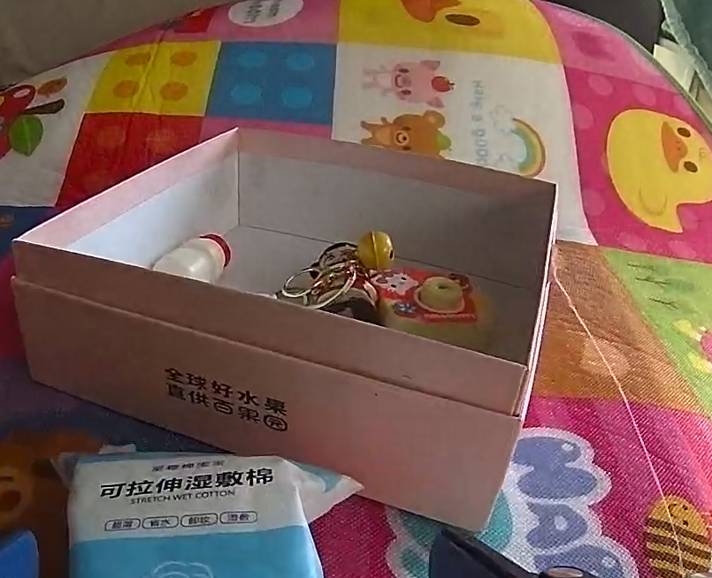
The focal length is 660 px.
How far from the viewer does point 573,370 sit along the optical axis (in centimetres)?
31.0

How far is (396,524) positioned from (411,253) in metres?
0.18

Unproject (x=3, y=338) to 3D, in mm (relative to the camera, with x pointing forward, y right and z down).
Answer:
(288, -170, 21)

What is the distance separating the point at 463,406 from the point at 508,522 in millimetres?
58

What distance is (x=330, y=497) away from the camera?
0.21m

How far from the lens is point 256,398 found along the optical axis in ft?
0.71

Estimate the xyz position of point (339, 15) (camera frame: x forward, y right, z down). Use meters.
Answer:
(0.571, -0.007, -0.251)

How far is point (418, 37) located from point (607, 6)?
670 mm

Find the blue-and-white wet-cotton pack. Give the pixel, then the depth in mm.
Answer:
(195,574), 121 mm

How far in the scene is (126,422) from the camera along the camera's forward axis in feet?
0.80

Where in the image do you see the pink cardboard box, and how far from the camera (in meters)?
(266, 388), 0.215 meters

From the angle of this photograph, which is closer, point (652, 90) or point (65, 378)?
point (65, 378)

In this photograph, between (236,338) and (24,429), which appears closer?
(236,338)

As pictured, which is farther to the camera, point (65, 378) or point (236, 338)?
point (65, 378)

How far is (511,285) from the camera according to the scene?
351mm

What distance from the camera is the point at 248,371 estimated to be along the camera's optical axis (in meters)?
0.21

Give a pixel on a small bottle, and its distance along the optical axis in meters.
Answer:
[193,258], 0.319 meters

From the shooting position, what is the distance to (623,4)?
1045 millimetres

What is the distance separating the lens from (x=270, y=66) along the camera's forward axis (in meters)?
0.53

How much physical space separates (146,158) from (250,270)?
17.6 cm
